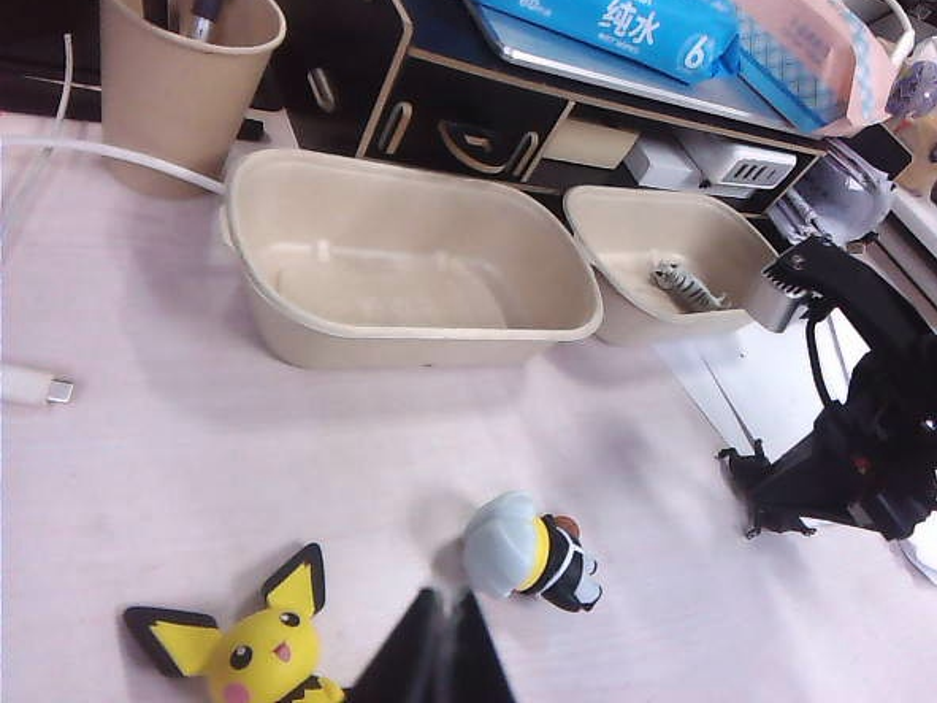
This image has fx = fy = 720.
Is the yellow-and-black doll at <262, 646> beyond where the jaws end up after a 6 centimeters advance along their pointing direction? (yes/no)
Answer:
Yes.
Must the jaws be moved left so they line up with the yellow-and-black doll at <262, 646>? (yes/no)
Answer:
Yes.
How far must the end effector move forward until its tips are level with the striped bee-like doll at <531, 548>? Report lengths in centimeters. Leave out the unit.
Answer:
13.4
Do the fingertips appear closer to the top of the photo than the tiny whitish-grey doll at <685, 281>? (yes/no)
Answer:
No.
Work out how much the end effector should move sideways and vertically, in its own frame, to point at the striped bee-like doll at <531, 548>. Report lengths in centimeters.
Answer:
right: 1.2 and down: 12.9
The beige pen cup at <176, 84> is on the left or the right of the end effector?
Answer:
left
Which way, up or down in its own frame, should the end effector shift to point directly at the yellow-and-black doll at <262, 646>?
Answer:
down
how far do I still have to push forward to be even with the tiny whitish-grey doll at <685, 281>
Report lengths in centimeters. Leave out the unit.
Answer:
39.3
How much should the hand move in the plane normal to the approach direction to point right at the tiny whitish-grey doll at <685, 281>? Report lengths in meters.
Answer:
right: 0.121 and down: 0.140
